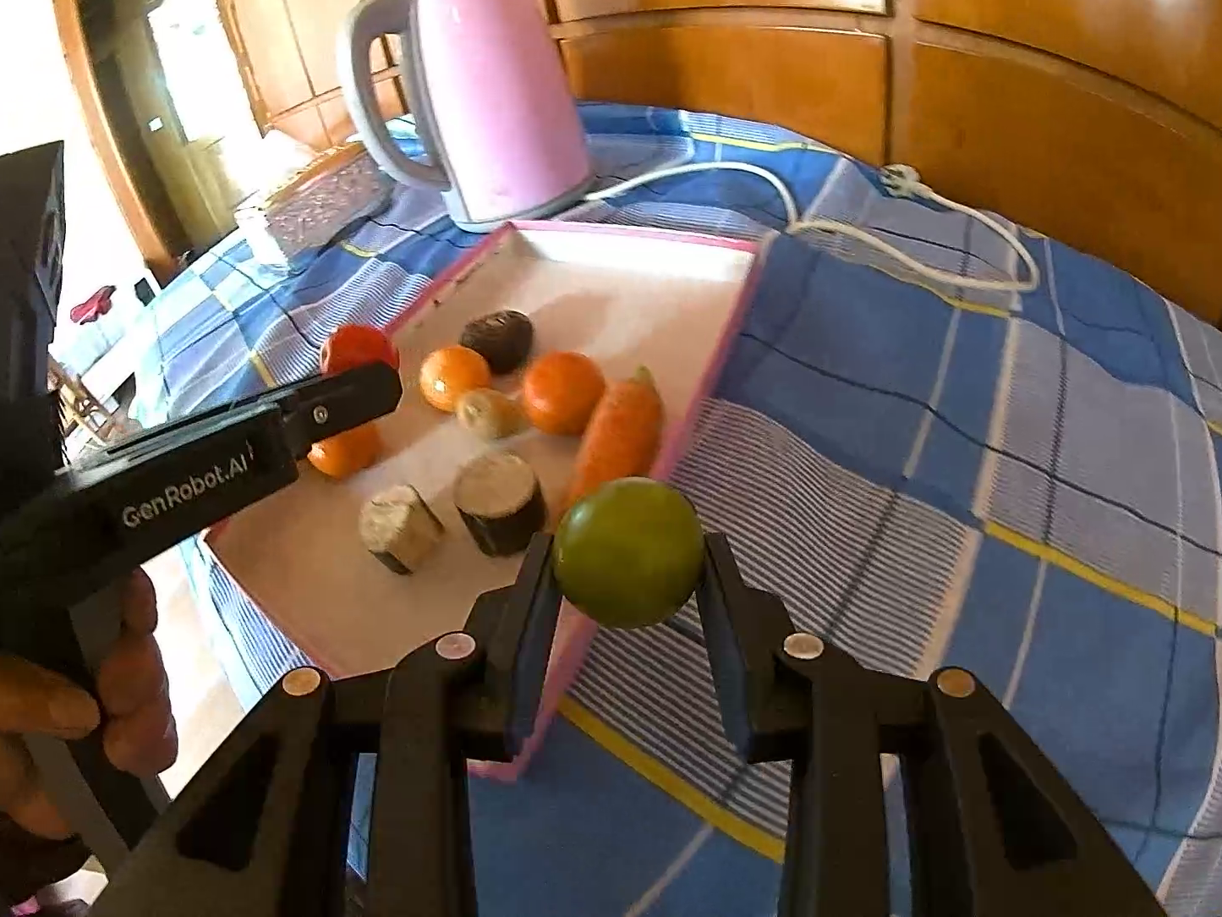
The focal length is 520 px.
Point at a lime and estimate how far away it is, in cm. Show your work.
Location: (631, 544)
Edge pixels: (552, 552), (703, 552)
Size in pixels = 703 - 552 = 151 px
Real size: about 3.2 cm
Depth = focal length * real size / size in pixels = 520 * 3.2 / 151 = 11.0 cm
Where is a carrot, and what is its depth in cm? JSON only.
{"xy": [621, 437], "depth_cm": 20.8}
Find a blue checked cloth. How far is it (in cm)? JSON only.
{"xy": [1054, 491], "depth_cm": 18.6}
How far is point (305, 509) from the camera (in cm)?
23.2
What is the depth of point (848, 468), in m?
0.22
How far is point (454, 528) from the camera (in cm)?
21.7
